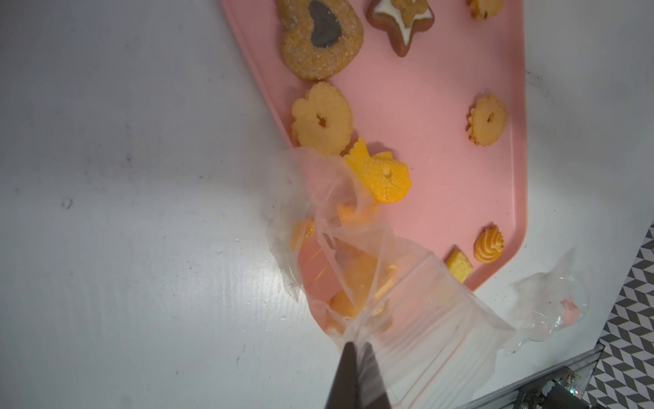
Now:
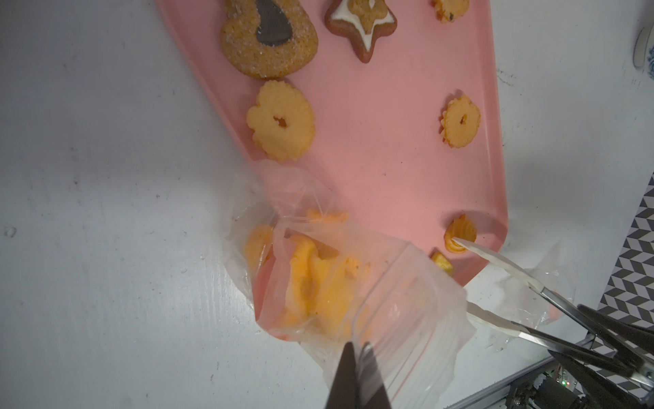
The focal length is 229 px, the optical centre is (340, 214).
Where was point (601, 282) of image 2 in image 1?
[613, 292]
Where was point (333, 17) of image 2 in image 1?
[376, 10]
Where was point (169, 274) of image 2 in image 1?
[206, 255]
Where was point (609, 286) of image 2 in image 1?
[620, 296]
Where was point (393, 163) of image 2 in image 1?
[421, 158]
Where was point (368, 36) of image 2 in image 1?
[407, 30]
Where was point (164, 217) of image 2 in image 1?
[205, 199]
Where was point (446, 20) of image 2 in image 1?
[480, 18]
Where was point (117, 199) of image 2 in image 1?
[164, 177]
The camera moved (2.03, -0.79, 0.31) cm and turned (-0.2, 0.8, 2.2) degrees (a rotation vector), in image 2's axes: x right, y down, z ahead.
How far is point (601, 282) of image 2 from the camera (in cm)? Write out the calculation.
In image 1: (613, 292)
Lens distortion: small
Without the rotation = (613, 292) rotated by (0.2, -0.8, -2.2) degrees = (608, 280)
Disparity in x = 608 - 601 = 7 px, too small to triangulate
Depth by eye ≈ 55.3 cm
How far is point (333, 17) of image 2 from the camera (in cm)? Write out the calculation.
In image 1: (376, 10)
Lens distortion: small, but non-square pixels can throw off triangulation
Depth by eye ≈ 14.4 cm
